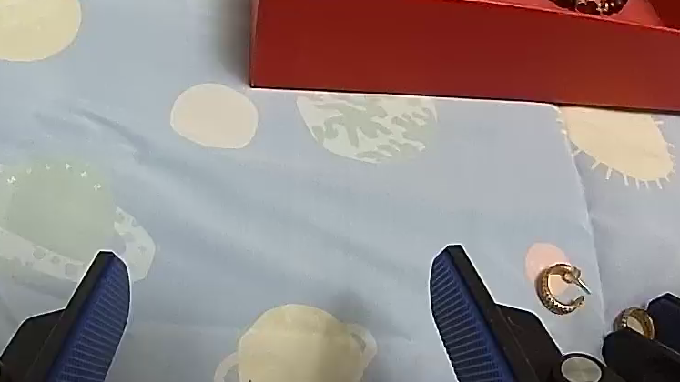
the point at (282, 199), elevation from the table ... 0.0 cm
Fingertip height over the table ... 2.8 cm
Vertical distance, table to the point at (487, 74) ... 1.5 cm
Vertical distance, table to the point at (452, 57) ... 2.2 cm
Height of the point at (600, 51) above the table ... 3.4 cm
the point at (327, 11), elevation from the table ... 3.7 cm
